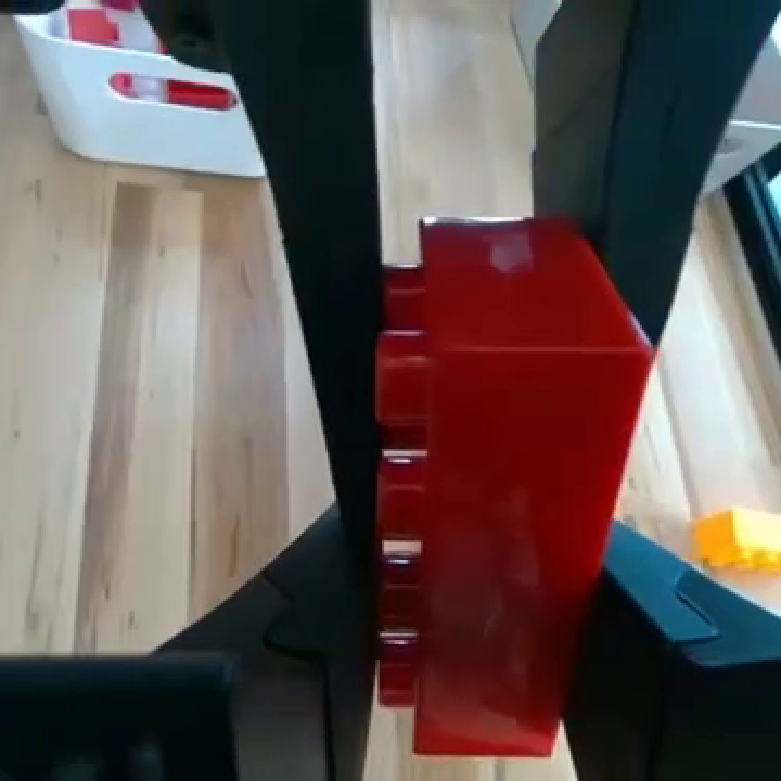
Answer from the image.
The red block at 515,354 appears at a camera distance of 2.4 inches.
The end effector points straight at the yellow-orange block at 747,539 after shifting 6.7 inches to the right and 5.5 inches down.
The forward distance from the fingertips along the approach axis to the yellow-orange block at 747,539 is 8.3 inches.
